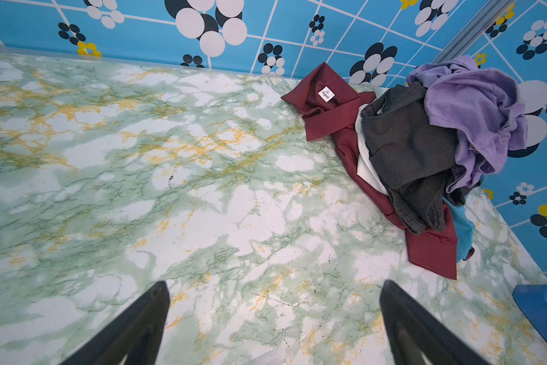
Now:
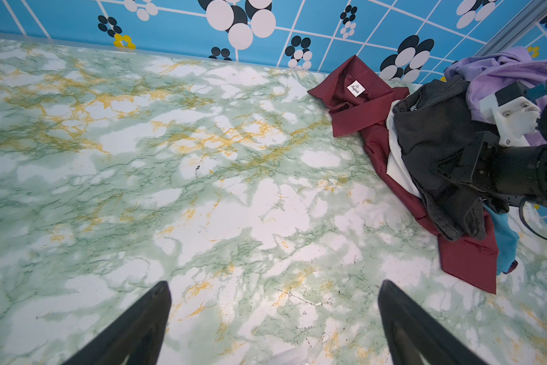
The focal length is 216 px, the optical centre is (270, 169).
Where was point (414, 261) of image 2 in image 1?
[384, 255]
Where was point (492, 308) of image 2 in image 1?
[453, 293]
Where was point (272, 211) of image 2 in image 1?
[248, 217]
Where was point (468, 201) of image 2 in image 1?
[429, 196]
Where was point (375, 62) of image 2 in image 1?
[344, 68]
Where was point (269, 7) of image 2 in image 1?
[239, 16]
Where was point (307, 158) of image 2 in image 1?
[282, 163]
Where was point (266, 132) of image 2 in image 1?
[241, 138]
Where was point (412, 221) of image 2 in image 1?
[382, 218]
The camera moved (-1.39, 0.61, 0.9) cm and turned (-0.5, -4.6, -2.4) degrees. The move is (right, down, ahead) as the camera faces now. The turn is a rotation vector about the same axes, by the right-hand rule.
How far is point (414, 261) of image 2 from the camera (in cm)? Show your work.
Same point in image 1: (384, 255)
Lens distortion: small, but non-square pixels can throw off triangulation
Depth by eye ≈ 37.5 cm
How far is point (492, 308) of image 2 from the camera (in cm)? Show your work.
Same point in image 1: (453, 293)
Lens distortion: small, but non-square pixels can throw off triangulation
Depth by eye ≈ 36.9 cm
